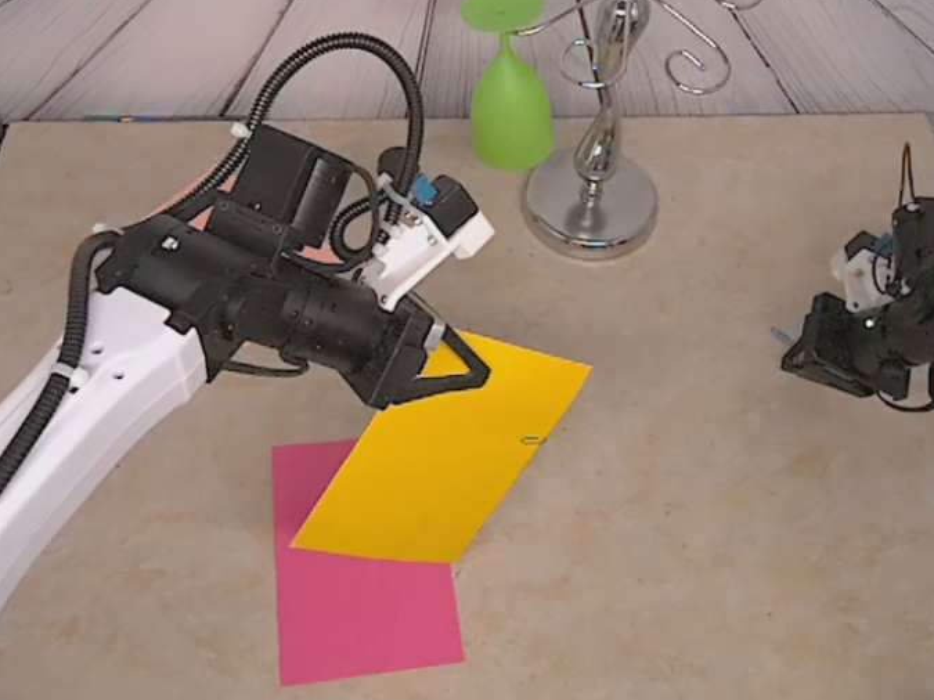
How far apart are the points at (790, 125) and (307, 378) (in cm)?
79.7
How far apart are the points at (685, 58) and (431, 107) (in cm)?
41.3
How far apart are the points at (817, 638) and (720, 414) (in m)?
0.210
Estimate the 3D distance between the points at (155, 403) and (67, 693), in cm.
45.8
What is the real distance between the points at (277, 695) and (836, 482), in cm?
52.2
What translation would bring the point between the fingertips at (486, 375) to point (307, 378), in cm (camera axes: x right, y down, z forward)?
-11.7, -0.7, -5.1
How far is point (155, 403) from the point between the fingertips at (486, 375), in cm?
26.8
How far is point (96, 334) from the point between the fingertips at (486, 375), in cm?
29.4
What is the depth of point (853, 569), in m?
0.892
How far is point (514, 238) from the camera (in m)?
1.133
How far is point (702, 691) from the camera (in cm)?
82.8
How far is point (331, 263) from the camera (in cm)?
66.1
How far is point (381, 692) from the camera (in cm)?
82.9
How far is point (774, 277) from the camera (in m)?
1.097
